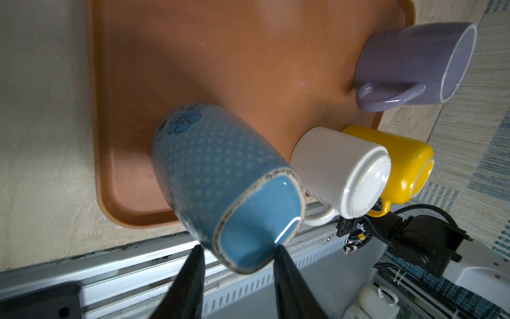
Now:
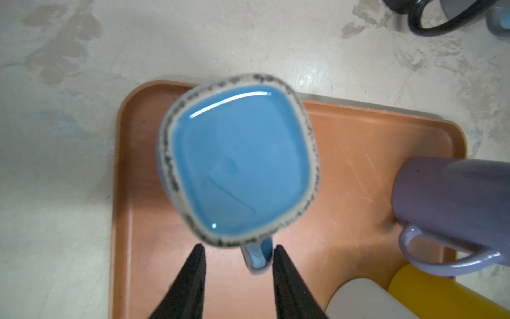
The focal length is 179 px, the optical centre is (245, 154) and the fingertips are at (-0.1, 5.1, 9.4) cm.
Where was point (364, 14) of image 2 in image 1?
out of view
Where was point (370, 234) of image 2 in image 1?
[336, 92]
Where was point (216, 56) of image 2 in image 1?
out of view
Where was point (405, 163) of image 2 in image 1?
[372, 34]
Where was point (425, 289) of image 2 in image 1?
[361, 134]
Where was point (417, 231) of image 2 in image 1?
[369, 89]
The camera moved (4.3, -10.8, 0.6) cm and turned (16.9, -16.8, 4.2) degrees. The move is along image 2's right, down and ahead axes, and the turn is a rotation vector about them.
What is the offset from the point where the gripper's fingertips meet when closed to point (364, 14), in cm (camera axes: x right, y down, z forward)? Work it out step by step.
In image 1: out of view, so can't triangulate
Estimated depth ≈ 19.4 cm
Right of the camera ≈ 13.0 cm
Down from the camera ≈ -14.2 cm
From the fingertips = (right, down, depth) − fingertips = (13.0, -14.2, 19.4) − (-0.1, 5.1, 9.4) = (13.1, -19.3, 10.0) cm
Would closing now pinch that exact spot? no
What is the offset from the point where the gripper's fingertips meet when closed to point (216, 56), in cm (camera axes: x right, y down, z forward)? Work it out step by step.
In image 1: out of view, so can't triangulate
Estimated depth ≈ 15.9 cm
Right of the camera ≈ -2.5 cm
Down from the camera ≈ -8.1 cm
From the fingertips = (right, down, depth) − fingertips = (-2.5, -8.1, 15.9) − (-0.1, 5.1, 9.4) = (-2.4, -13.2, 6.5) cm
Would closing now pinch that exact spot? no
